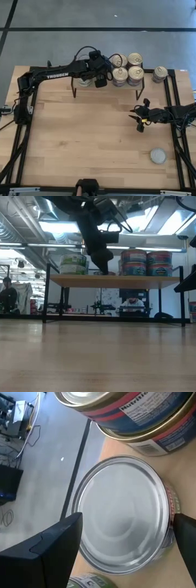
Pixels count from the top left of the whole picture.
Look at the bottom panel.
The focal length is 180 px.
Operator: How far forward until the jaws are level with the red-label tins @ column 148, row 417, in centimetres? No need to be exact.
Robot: 1 centimetre
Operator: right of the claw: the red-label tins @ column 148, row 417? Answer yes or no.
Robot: yes
